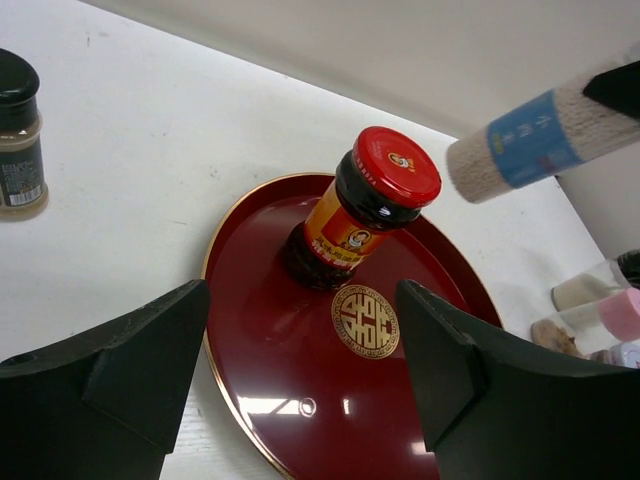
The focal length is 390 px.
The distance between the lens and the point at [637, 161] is 0.695 m.
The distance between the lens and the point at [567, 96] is 0.240 m.
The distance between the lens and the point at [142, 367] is 0.093 m.
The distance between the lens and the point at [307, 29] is 0.504 m.
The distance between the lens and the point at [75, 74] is 0.354 m.
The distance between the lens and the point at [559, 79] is 0.607 m.
